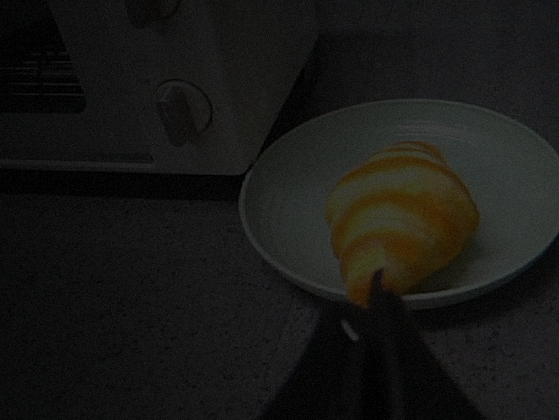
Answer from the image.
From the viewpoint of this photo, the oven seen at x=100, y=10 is 371mm away.
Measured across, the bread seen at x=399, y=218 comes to 79mm.
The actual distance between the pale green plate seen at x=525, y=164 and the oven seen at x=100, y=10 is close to 269mm.
